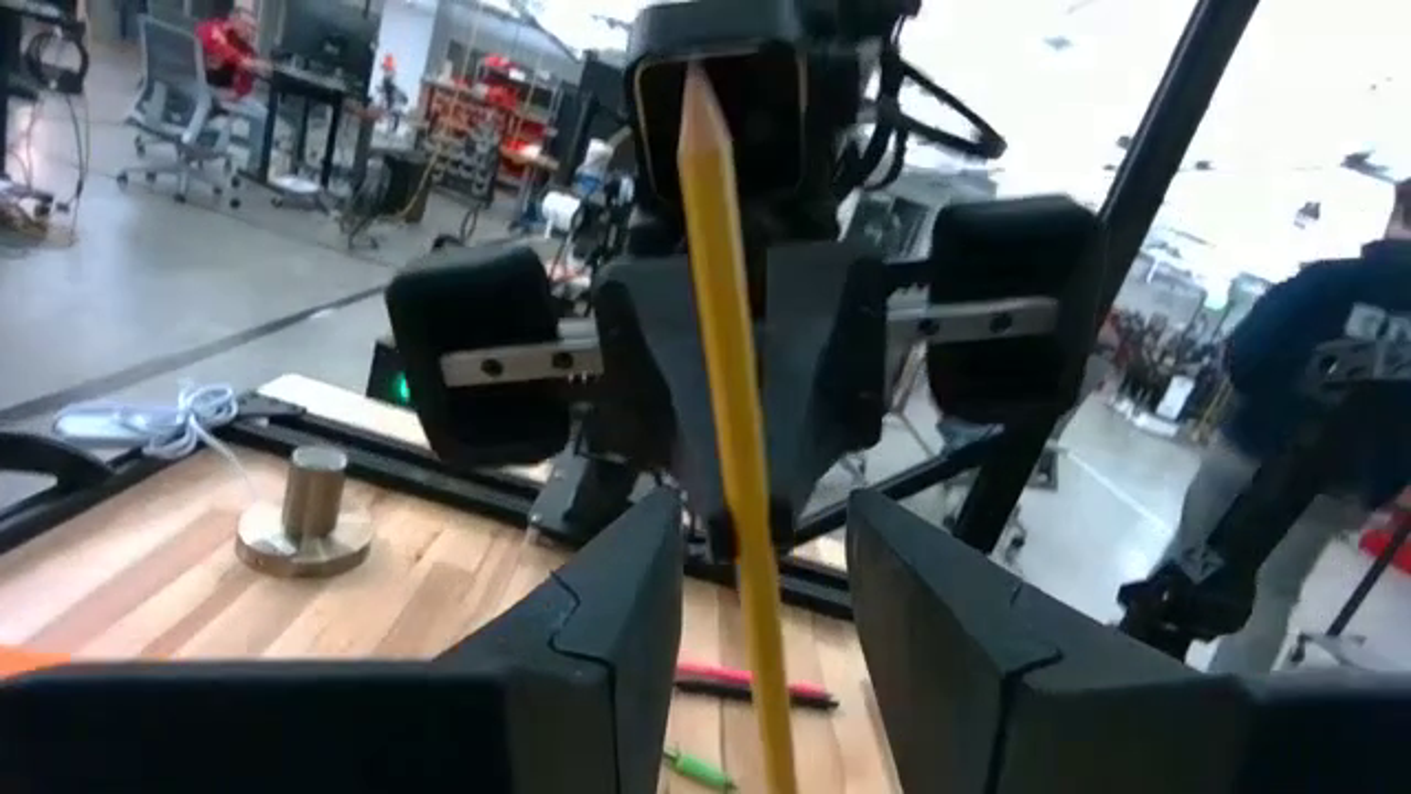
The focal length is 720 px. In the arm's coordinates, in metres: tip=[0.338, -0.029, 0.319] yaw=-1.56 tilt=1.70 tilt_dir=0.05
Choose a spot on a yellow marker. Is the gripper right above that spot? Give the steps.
Yellow marker: at (702, 153)
Where the gripper would land: below the image
Gap right in the image ~ -0.028 m
Gap up in the image ~ 0.006 m
Image right, in the arm's axes = (cos(yaw), sin(yaw)) = (cos(-1.56), sin(-1.56)) = (0.011, -1.000)
Image up, in the arm's axes = (-sin(yaw), cos(yaw)) = (1.000, 0.011)
Move = gap right * image right + gap up * image up = -0.028 * (0.011, -1.000) + 0.006 * (1.000, 0.011) = (0.006, 0.028) m
Target = tip + move = (0.338, -0.029) + (0.006, 0.028) = (0.344, -0.001) m
Length of the move = sqrt(0.006**2 + 0.028**2) = 0.029 m
Lined up (within 0.02 m)? 0.029 >= 0.02, so no
